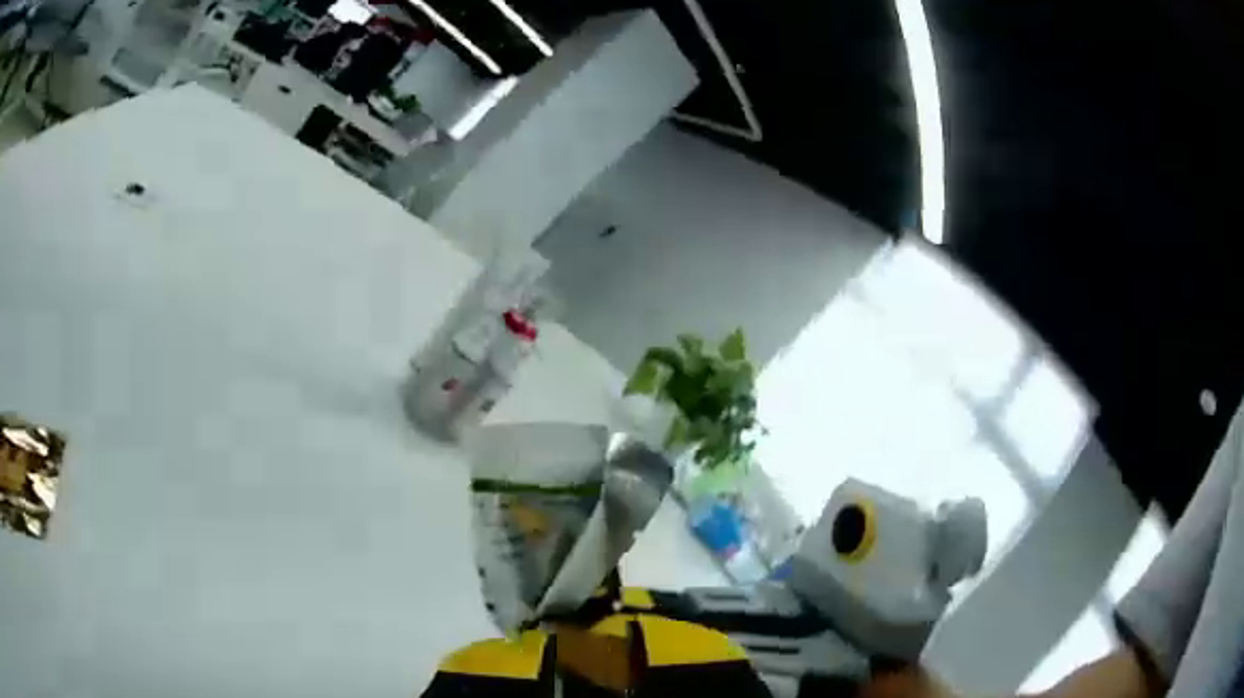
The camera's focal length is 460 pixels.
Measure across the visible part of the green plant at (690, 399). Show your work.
True span ≈ 35.2 cm
Endpoints: (685, 334), (695, 458)
Span in the image = √((695 − 685)² + (458 − 334)²) = 124 px
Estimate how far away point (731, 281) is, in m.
2.798
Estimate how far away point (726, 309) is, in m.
2.767
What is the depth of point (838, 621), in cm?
15.9
